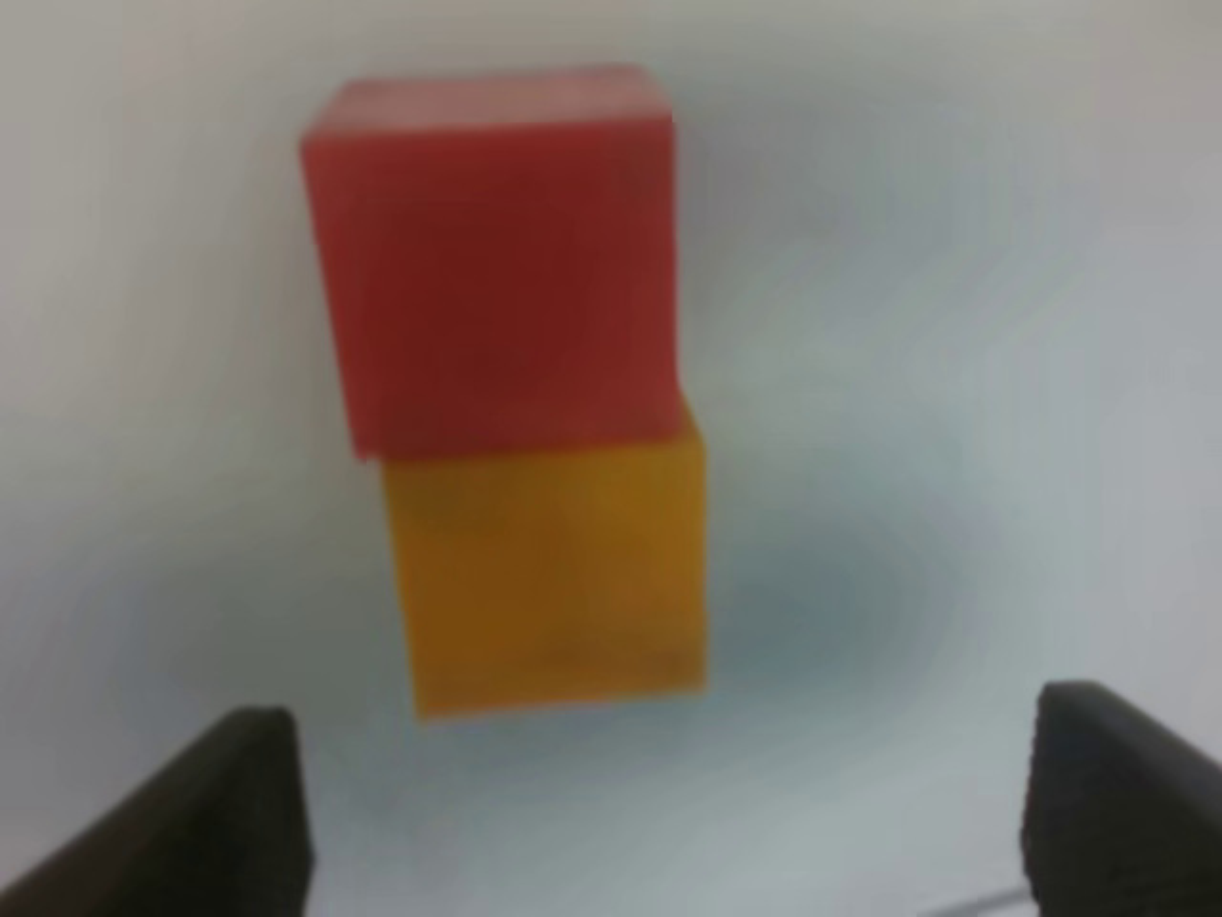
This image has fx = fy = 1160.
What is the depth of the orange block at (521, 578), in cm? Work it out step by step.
Physical size ≈ 3.9 cm
Edge pixels: (402, 596), (704, 552)
Apparent size = √((704 − 402)² + (596 − 552)²) = 305 px
Distance from the camera = focal length × physical size / apparent size = 1160 × 3.9 / 305 = 14.8 cm
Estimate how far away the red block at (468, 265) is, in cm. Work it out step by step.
Physical size ≈ 3.9 cm
Edge pixels: (324, 274), (675, 253)
Apparent size = √((675 − 324)² + (274 − 253)²) = 352 px
Distance from the camera = focal length × physical size / apparent size = 1160 × 3.9 / 352 = 12.9 cm
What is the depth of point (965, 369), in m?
0.185
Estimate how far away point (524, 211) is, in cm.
12.6
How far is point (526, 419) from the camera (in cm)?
13.7
